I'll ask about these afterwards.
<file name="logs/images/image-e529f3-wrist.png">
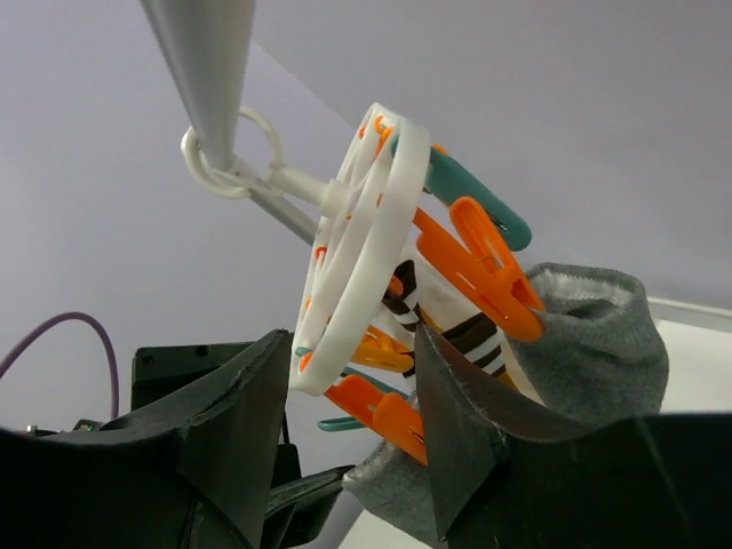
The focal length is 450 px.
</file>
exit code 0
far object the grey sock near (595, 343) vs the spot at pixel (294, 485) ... the spot at pixel (294, 485)
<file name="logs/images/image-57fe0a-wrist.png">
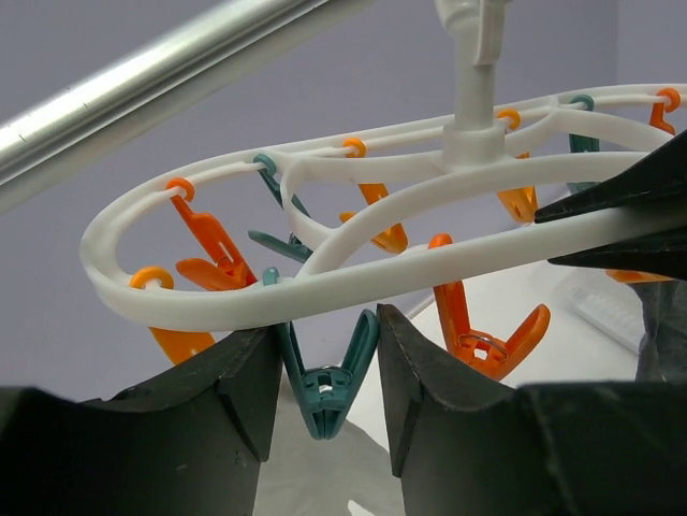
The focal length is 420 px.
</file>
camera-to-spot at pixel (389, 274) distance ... 0.116 m
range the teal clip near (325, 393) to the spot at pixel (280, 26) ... 0.112 m
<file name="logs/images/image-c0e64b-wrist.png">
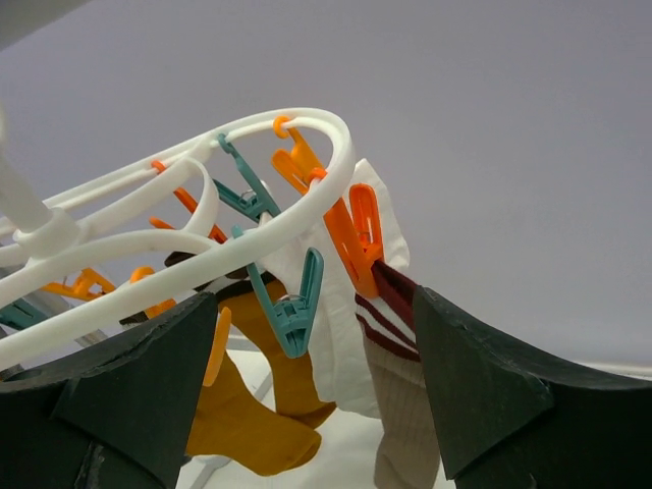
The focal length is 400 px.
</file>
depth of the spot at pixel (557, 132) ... 0.333 m
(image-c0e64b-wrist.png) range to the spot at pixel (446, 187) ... 0.404 m
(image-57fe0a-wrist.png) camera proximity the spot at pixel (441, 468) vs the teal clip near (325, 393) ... the spot at pixel (441, 468)
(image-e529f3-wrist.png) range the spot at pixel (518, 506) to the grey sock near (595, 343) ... 0.124 m
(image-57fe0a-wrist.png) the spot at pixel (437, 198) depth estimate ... 0.151 m
